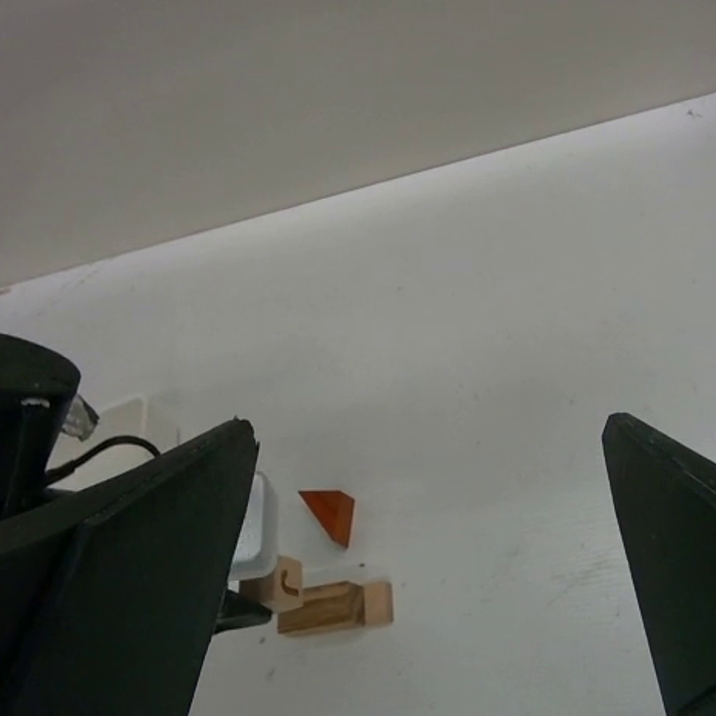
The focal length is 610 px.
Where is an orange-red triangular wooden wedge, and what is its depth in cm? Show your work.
Position in the image: (331, 507)
Opposite edges: (319, 522), (352, 497)
Size in the image = sqrt((352 - 319)^2 + (522 - 497)^2) = 41 px
Physical size ≈ 3.4 cm
Distance = focal length * physical size / size in the image = 610 * 3.4 / 41 = 50.6 cm
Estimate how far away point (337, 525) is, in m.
0.50
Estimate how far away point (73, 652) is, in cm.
7.8
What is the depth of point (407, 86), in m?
0.61
